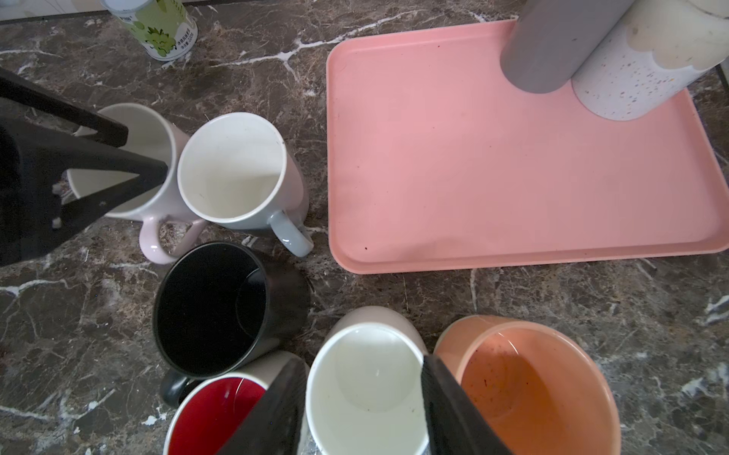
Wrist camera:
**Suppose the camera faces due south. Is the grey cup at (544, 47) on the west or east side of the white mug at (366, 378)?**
west

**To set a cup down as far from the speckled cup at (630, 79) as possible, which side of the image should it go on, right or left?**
left

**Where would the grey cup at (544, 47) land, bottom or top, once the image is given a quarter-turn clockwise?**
bottom

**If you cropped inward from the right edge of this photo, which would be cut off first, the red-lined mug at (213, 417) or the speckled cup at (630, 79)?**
the speckled cup

